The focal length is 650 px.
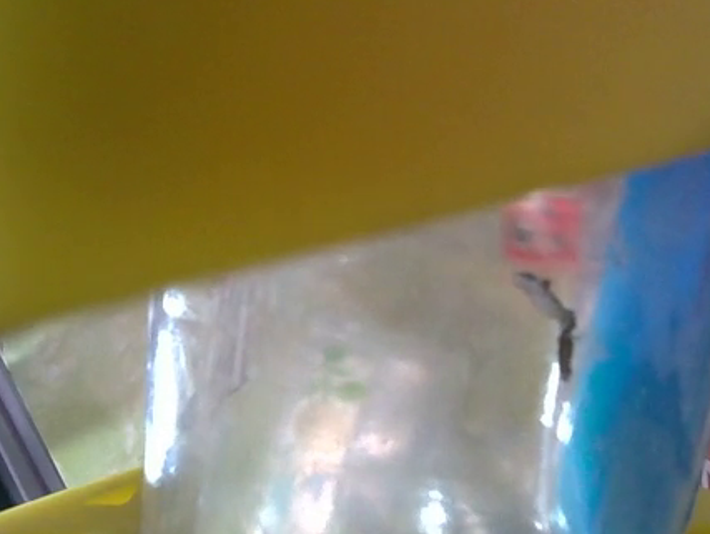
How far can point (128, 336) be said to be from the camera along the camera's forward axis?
395mm

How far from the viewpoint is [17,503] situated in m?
0.390

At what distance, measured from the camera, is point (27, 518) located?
0.246 ft

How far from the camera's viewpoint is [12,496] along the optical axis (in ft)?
1.290

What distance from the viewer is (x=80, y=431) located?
38.6 cm

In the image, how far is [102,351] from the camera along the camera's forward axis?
0.400 metres

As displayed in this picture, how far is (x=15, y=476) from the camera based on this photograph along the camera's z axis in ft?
1.303
